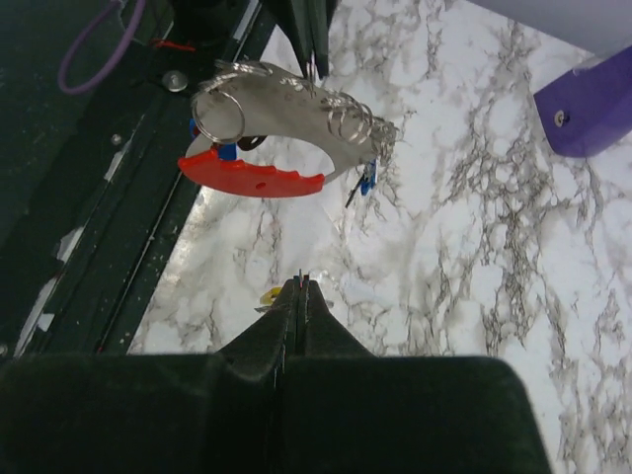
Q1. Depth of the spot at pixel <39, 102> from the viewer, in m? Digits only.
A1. 0.432

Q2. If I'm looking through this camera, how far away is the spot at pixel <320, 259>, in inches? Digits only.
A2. 17.4

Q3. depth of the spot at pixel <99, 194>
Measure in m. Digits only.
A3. 0.414

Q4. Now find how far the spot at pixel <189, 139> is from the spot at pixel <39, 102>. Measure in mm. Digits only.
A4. 167

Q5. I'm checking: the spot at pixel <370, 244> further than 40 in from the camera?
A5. no

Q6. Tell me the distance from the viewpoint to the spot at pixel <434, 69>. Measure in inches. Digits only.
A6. 22.0

